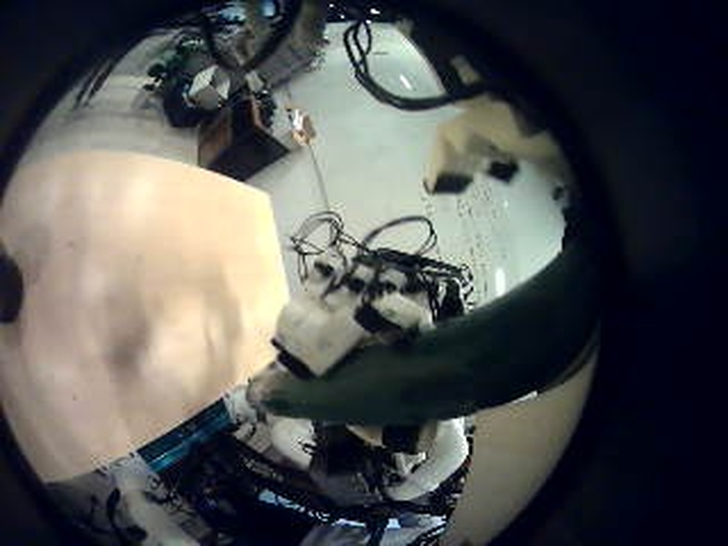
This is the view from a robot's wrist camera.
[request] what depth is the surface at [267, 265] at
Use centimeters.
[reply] Approximately 71.0 cm
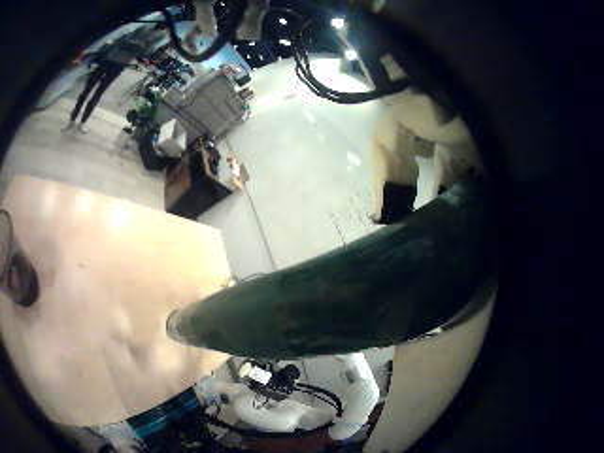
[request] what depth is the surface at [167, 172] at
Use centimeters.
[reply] Approximately 161.5 cm
